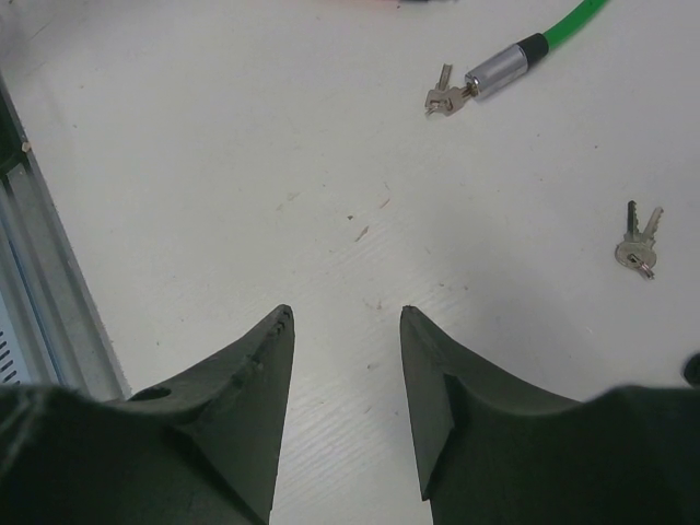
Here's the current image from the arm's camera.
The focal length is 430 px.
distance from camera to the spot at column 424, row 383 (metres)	0.103
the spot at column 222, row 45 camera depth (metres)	0.389
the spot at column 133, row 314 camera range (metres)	0.363
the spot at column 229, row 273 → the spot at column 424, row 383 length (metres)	0.271
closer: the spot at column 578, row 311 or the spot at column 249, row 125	spot at column 578, row 311
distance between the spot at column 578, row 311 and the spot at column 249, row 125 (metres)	0.294
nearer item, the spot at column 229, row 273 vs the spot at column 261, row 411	spot at column 261, row 411
